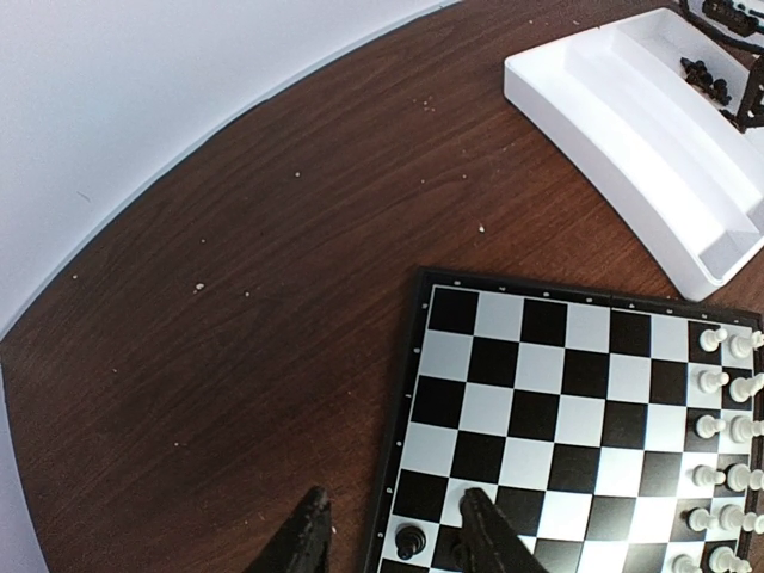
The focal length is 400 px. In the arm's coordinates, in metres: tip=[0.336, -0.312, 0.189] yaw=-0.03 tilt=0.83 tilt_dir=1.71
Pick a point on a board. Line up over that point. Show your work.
Board: pixel (550, 396)
Going straight down, the gripper lands at: (440, 476)
Gap right in the picture ≈ 0.074 m
Gap up in the picture ≈ 0.048 m
Picture right, in the arm's axes = (cos(yaw), sin(yaw)) = (cos(-0.03), sin(-0.03)) = (1.000, -0.030)
Picture up, in the arm's axes = (-sin(yaw), cos(yaw)) = (0.030, 1.000)
Move = gap right * picture right + gap up * picture up = 0.074 * (1.000, -0.030) + 0.048 * (0.030, 1.000) = (0.075, 0.046) m
Goal = tip + move = (0.336, -0.312) + (0.075, 0.046) = (0.411, -0.266) m
Length of the move = sqrt(0.075^2 + 0.046^2) = 0.088 m
Lined up already (within 0.02 m)? 0.088 >= 0.02, so no
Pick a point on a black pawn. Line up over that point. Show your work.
Black pawn: pixel (410, 540)
Going straight down, the gripper lands at: (440, 476)
Gap right in the picture ≈ -0.019 m
Gap up in the picture ≈ -0.042 m
Picture right, in the arm's axes = (cos(yaw), sin(yaw)) = (cos(-0.03), sin(-0.03)) = (1.000, -0.030)
Picture up, in the arm's axes = (-sin(yaw), cos(yaw)) = (0.030, 1.000)
Move = gap right * picture right + gap up * picture up = -0.019 * (1.000, -0.030) + (-0.042) * (0.030, 1.000) = (-0.020, -0.041) m
Goal = tip + move = (0.336, -0.312) + (-0.020, -0.041) = (0.316, -0.353) m
Length of the move = sqrt((-0.020)^2 + (-0.041)^2) = 0.046 m
Lined up already (within 0.02 m)? 0.046 >= 0.02, so no
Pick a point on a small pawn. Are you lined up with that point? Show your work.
Small pawn: pixel (709, 426)
Going straight down, the gripper lands at: (440, 476)
Gap right in the picture ≈ 0.189 m
Gap up in the picture ≈ 0.014 m
Picture right, in the arm's axes = (cos(yaw), sin(yaw)) = (cos(-0.03), sin(-0.03)) = (1.000, -0.030)
Picture up, in the arm's axes = (-sin(yaw), cos(yaw)) = (0.030, 1.000)
Move = gap right * picture right + gap up * picture up = 0.189 * (1.000, -0.030) + 0.014 * (0.030, 1.000) = (0.189, 0.008) m
Goal = tip + move = (0.336, -0.312) + (0.189, 0.008) = (0.525, -0.304) m
Length of the move = sqrt(0.189^2 + 0.008^2) = 0.189 m
Lined up (within 0.02 m)? 0.189 >= 0.02, so no
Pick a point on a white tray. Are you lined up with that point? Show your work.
White tray: pixel (605, 90)
Going straight down, the gripper lands at: (440, 476)
Gap right in the picture ≈ 0.182 m
Gap up in the picture ≈ 0.328 m
Picture right, in the arm's axes = (cos(yaw), sin(yaw)) = (cos(-0.03), sin(-0.03)) = (1.000, -0.030)
Picture up, in the arm's axes = (-sin(yaw), cos(yaw)) = (0.030, 1.000)
Move = gap right * picture right + gap up * picture up = 0.182 * (1.000, -0.030) + 0.328 * (0.030, 1.000) = (0.192, 0.323) m
Goal = tip + move = (0.336, -0.312) + (0.192, 0.323) = (0.528, 0.011) m
Length of the move = sqrt(0.192^2 + 0.323^2) = 0.376 m
Lined up (within 0.02 m)? 0.376 >= 0.02, so no
